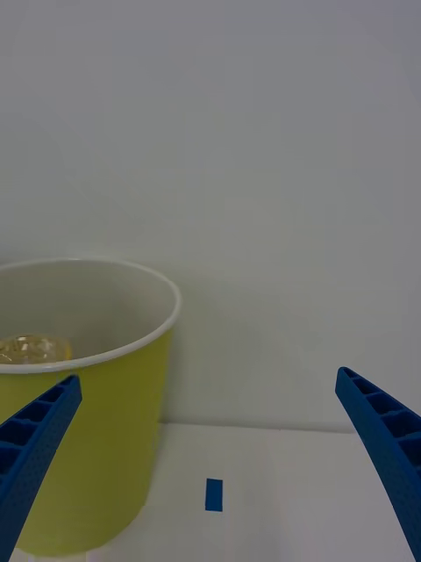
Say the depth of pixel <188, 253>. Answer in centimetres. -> 38.9 cm.
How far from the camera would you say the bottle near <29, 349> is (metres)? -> 0.274 m.
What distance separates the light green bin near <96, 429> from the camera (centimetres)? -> 25.6 cm.
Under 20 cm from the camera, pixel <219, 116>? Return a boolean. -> False
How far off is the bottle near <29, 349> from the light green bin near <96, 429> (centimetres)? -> 8.4 cm.
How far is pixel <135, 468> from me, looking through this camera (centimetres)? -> 31.9 cm.
